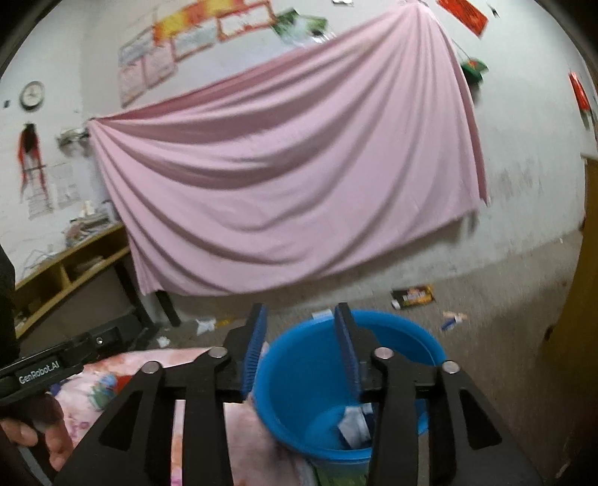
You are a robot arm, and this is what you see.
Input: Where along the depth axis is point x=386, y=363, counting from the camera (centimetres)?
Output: Roughly 6.8 centimetres.
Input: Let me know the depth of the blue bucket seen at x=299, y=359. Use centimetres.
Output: Close to 36.1 centimetres.
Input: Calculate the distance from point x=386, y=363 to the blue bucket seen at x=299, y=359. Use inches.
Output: 13.0 inches or so.
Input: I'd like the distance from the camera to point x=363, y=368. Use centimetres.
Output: It's about 7.1 centimetres away.
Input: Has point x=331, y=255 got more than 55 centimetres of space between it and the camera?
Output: Yes.
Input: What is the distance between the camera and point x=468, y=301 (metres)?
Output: Approximately 0.848 metres.
